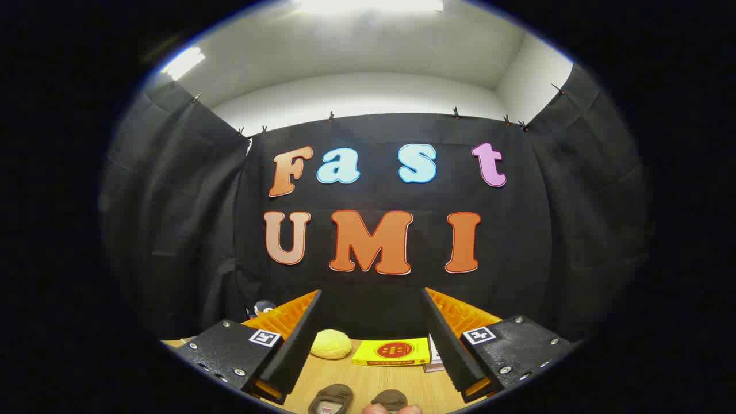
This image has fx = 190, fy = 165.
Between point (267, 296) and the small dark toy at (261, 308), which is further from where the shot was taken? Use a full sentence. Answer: Of the small dark toy at (261, 308) and point (267, 296), the camera is farther from point (267, 296).
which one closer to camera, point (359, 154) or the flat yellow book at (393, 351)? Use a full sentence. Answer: Of point (359, 154) and the flat yellow book at (393, 351), the one in front from the camera's view is the flat yellow book at (393, 351).
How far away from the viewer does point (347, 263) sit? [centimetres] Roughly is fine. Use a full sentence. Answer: The range from the camera to point (347, 263) is 82 centimetres.
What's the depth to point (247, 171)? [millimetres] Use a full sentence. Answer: From where the picture was taken, point (247, 171) is about 1060 millimetres away.
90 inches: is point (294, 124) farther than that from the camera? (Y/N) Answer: N
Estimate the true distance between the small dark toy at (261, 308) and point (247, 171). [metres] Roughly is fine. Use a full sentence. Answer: From the small dark toy at (261, 308) to point (247, 171) it is 1.01 metres.
